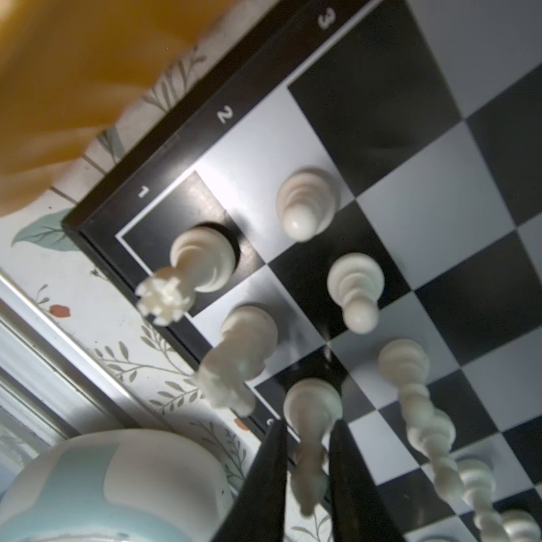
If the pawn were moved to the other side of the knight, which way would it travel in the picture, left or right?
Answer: Left.
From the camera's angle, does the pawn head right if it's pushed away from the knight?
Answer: Yes.
